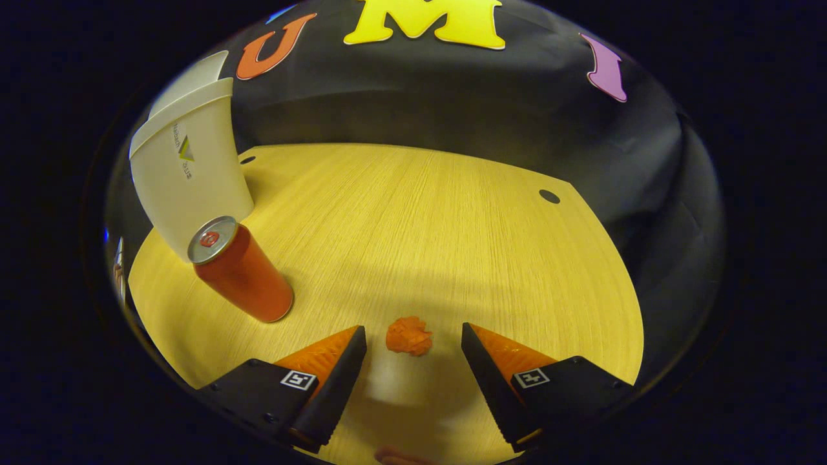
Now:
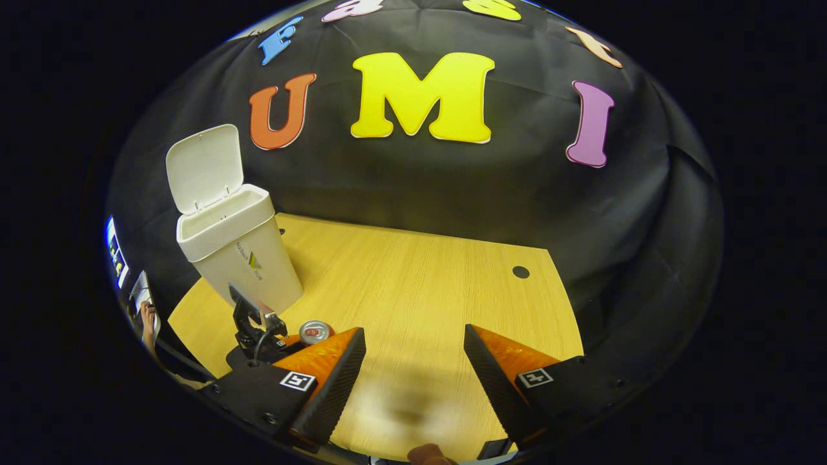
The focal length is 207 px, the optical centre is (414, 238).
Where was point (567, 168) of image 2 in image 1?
[591, 91]
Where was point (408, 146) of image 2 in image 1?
[410, 47]
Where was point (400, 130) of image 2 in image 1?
[401, 34]
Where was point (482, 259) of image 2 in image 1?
[500, 180]
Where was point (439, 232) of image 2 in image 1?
[444, 149]
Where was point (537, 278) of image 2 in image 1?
[571, 210]
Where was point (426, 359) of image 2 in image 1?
[434, 308]
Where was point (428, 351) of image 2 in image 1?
[437, 293]
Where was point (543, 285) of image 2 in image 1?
[577, 218]
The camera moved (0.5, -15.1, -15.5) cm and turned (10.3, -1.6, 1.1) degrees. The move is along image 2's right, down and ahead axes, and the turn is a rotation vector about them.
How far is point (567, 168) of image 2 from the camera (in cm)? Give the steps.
Match in image 1: (591, 91)
Lens distortion: too large to triangulate
Depth by eye ≈ 44.0 cm
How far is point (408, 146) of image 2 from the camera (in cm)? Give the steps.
Match in image 1: (410, 47)
Lens distortion: too large to triangulate
Depth by eye ≈ 49.6 cm
